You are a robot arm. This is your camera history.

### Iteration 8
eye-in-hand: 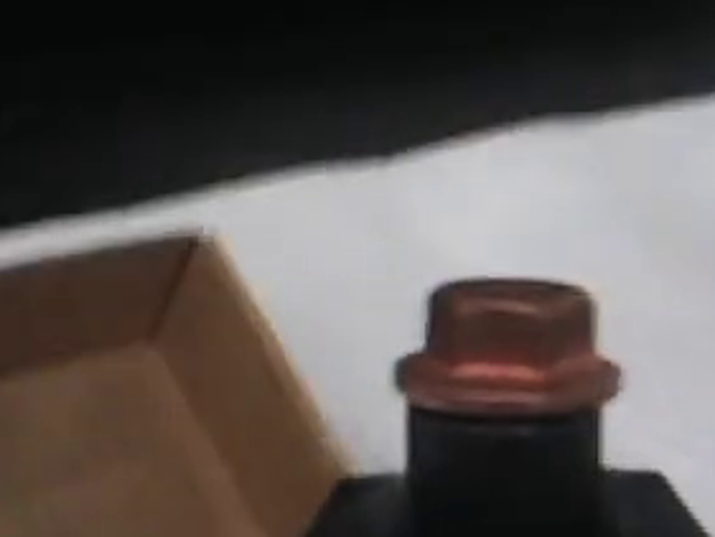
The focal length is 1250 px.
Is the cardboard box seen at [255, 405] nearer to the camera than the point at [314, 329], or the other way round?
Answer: the cardboard box seen at [255, 405]
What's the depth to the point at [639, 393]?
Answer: 43.4 cm

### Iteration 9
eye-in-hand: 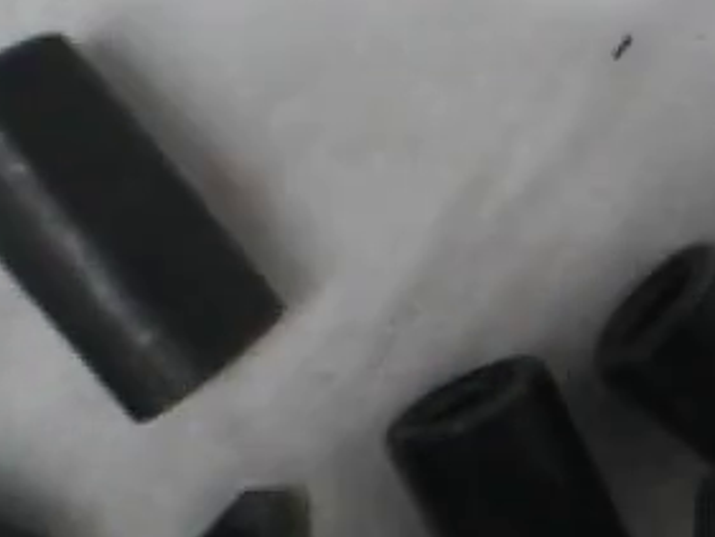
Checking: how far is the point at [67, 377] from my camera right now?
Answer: 13.5 cm
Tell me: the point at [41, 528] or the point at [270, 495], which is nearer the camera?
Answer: the point at [270, 495]

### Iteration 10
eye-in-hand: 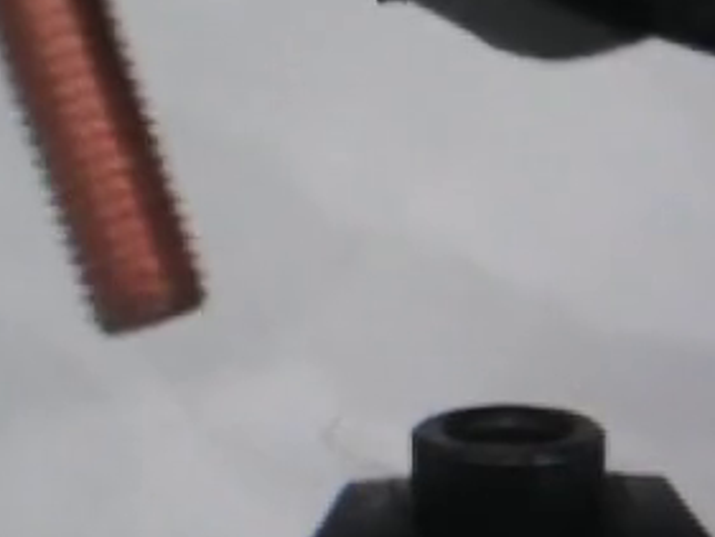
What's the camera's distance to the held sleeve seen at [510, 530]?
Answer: 10.4 cm
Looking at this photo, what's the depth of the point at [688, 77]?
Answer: 64.1 cm
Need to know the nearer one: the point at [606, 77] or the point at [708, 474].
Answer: the point at [708, 474]

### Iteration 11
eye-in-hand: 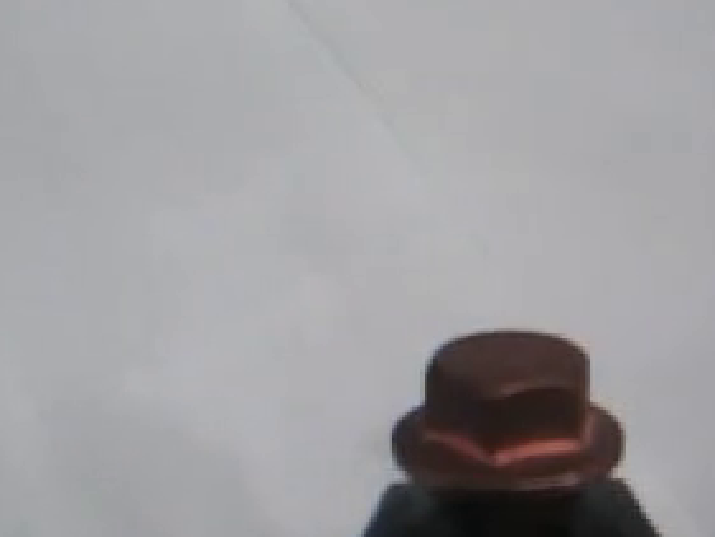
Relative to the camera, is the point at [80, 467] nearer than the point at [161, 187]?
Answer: yes
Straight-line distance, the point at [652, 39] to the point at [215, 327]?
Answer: 26.3 cm
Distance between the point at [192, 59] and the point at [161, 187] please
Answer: 10.2 cm
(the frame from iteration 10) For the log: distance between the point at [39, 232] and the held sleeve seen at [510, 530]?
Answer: 33.9 cm
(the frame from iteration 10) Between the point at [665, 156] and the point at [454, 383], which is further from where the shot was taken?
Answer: the point at [665, 156]

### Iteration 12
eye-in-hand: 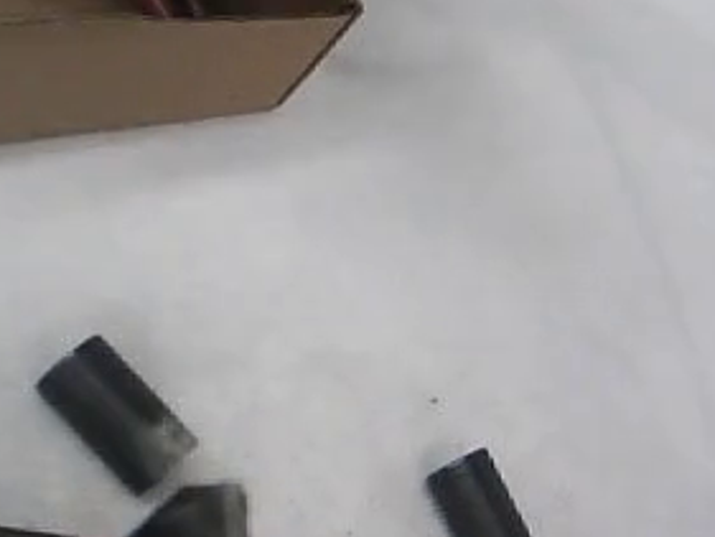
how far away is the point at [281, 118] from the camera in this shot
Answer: 35.7 cm
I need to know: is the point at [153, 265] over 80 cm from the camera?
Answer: no
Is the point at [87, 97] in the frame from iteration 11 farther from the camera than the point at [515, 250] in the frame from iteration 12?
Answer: yes

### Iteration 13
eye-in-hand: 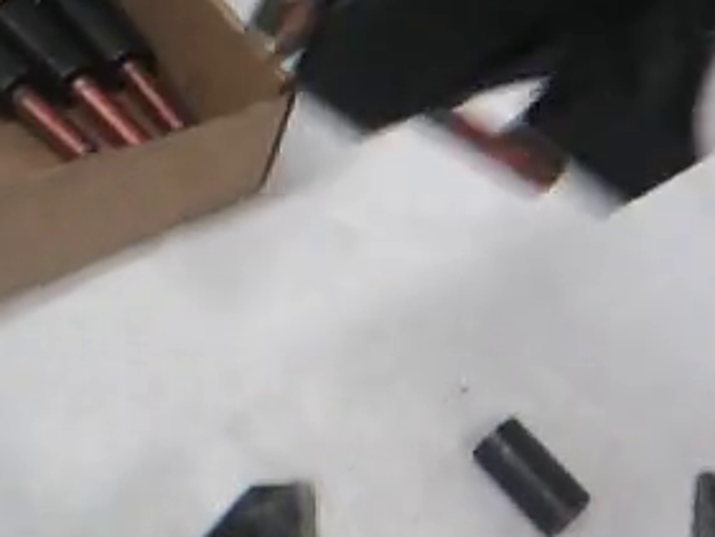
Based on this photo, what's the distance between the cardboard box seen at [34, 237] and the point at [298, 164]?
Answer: 10.4 cm
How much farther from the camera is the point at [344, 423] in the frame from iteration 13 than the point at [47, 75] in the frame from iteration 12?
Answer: 8.2 cm
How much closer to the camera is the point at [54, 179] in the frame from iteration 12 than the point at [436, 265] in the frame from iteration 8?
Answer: 13.3 cm
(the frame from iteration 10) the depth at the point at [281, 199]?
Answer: 47.3 cm
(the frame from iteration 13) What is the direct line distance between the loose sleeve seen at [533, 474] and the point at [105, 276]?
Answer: 13.6 cm
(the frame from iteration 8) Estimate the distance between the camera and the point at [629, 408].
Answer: 42.8 cm
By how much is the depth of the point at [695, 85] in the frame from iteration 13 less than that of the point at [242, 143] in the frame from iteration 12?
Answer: 9.6 cm
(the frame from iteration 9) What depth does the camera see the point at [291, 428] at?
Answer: 13.6 cm
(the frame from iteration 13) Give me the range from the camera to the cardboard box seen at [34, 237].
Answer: 34.7 cm
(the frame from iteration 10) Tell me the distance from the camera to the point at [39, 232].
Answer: 42.1 cm
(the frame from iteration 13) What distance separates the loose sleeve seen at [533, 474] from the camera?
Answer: 35.4 cm
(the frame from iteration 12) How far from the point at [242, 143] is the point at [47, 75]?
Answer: 7.3 cm
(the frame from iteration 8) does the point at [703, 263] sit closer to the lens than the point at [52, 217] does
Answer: no
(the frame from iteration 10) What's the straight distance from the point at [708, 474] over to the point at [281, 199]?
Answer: 18.9 cm
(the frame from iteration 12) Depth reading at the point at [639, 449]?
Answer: 36.9 cm
